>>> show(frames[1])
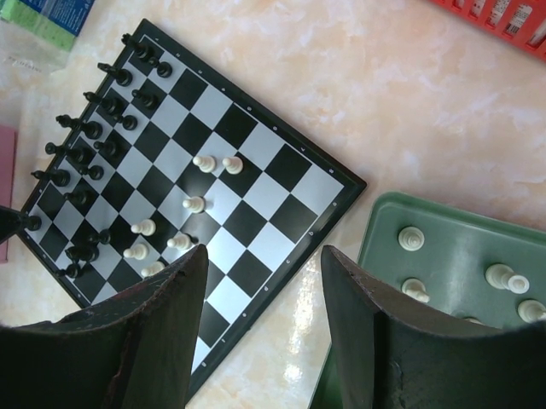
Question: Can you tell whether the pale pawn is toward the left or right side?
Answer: Left

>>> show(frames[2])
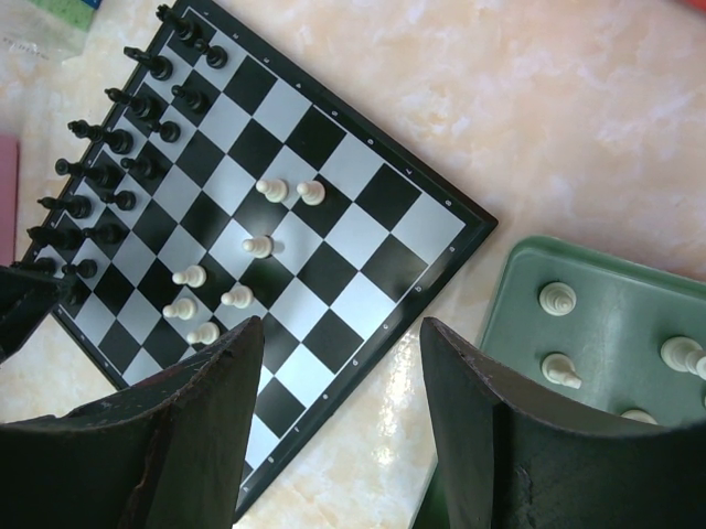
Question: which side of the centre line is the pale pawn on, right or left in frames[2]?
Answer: Left

